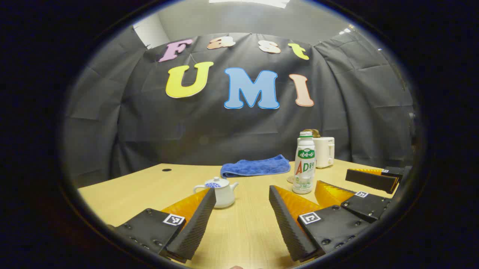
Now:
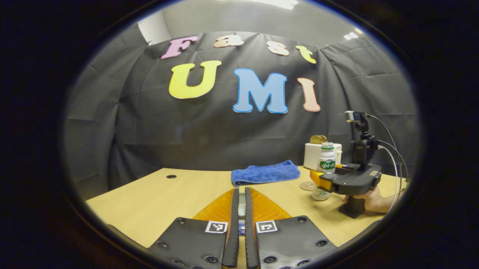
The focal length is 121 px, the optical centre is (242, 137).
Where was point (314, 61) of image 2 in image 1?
[307, 57]
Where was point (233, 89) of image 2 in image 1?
[225, 87]
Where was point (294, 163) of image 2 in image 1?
[285, 157]
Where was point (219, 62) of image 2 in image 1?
[211, 62]
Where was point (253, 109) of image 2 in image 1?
[244, 105]
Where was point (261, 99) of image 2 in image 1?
[252, 96]
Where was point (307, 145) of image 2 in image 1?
[299, 139]
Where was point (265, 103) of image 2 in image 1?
[255, 100]
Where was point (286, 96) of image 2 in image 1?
[277, 92]
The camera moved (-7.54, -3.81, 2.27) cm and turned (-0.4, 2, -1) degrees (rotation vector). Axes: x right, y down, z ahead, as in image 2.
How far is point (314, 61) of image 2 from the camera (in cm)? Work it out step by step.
Same point in image 1: (307, 57)
Lens distortion: too large to triangulate
Depth ≈ 73.8 cm
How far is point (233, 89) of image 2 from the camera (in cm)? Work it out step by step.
Same point in image 1: (225, 87)
Lens distortion: too large to triangulate
Depth ≈ 67.9 cm
